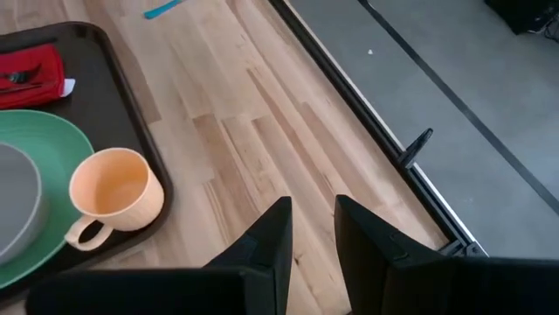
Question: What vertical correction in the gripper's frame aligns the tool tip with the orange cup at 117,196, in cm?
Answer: The TCP, moving up or down in the tool frame to center on the orange cup at 117,196, needs to go 13 centimetres down.

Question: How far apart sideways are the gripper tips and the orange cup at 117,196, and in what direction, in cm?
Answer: For the fingers to line up with the orange cup at 117,196, the hand should shift 24 centimetres left.

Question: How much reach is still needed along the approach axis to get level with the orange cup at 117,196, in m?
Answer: Ignoring sideways offset, the orange cup at 117,196 is ahead of the fingertips along the gripper's axis by 0.24 metres.

